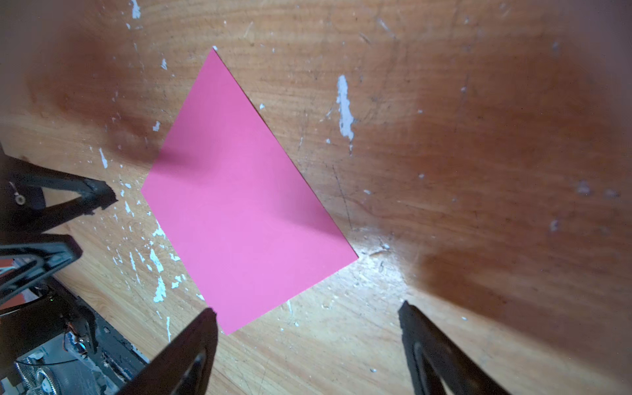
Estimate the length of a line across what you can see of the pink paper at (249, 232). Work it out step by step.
Physical size ≈ 14.5 cm
Opposite edges: (175, 121), (292, 296)
Size in the image = √((292 − 175)² + (296 − 121)²) = 211 px
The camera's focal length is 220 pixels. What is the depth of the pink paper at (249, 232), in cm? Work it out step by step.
Distance from the camera = focal length × physical size / size in the image = 220 × 14.5 / 211 = 15.1 cm
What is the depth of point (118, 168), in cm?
21.7
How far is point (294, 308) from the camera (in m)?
0.15
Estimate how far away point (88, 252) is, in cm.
30.0
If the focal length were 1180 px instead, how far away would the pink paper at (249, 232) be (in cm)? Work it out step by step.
Distance from the camera = focal length × physical size / size in the image = 1180 × 14.5 / 211 = 81.1 cm
